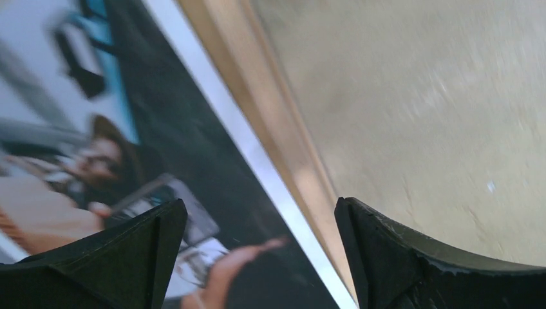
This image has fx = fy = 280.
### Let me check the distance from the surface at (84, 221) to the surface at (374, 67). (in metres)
0.282

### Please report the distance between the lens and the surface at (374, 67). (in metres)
0.175

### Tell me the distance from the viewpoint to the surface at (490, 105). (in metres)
0.178

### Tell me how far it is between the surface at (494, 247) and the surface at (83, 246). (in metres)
0.284

